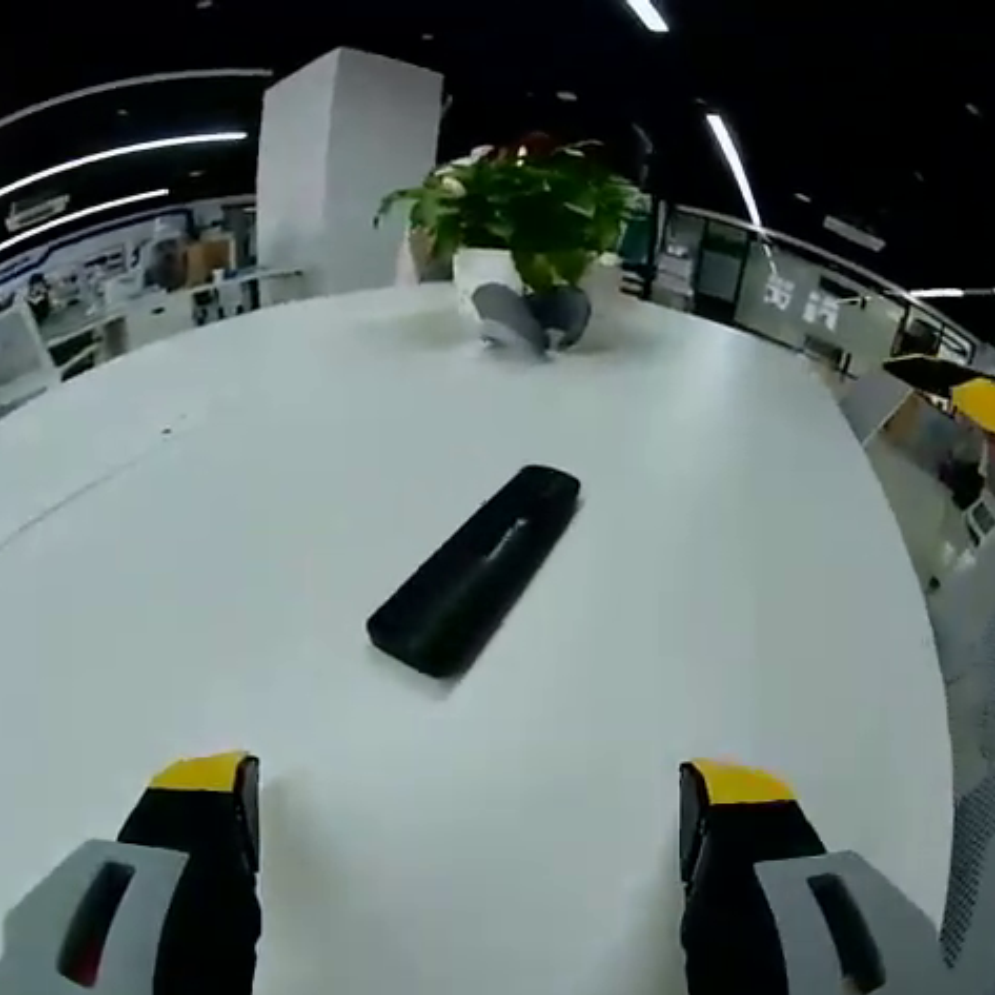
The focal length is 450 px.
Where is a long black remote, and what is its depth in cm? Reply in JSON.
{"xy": [440, 619], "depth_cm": 16.4}
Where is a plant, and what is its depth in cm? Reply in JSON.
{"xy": [543, 200], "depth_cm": 43.8}
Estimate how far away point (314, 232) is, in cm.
214.5
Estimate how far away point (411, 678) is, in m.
0.157
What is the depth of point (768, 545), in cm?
23.5
